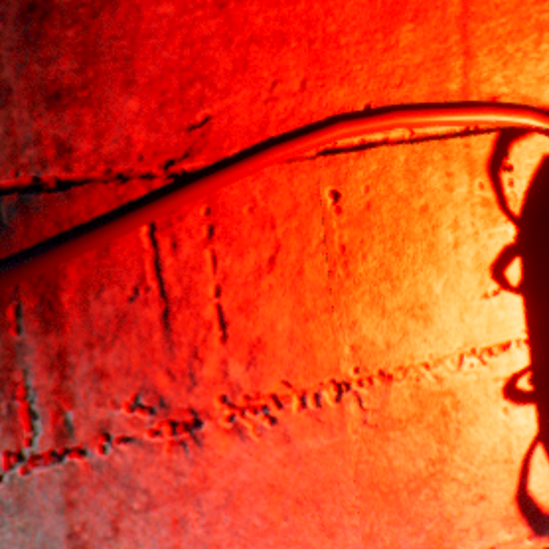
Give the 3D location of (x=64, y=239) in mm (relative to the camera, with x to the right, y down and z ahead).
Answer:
(-243, -49, 789)

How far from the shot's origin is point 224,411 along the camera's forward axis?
905mm

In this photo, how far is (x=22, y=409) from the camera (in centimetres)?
86

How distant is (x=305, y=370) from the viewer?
915mm

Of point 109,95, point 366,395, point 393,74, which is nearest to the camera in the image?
point 109,95

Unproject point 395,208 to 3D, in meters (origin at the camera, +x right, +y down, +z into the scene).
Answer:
(0.17, -0.10, 0.88)

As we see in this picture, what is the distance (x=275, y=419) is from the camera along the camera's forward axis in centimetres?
92

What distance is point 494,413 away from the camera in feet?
3.23

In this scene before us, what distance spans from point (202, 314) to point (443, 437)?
403 millimetres

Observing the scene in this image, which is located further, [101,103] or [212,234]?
[212,234]

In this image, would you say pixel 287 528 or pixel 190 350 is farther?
pixel 287 528

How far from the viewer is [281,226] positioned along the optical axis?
0.86 metres

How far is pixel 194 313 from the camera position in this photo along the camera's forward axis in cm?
87

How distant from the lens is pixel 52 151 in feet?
2.55

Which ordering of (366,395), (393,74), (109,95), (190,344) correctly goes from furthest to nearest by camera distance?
1. (366,395)
2. (190,344)
3. (393,74)
4. (109,95)

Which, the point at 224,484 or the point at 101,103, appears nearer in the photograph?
the point at 101,103

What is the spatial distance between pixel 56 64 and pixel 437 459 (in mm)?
751

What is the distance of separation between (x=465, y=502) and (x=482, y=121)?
0.57 meters

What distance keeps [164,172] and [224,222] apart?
0.10m

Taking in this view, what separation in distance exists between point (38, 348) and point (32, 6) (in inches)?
16.1

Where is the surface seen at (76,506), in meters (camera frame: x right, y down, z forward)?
(-0.24, 0.27, 0.89)

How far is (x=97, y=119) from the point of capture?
2.53 ft

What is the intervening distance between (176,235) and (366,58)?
0.34 m
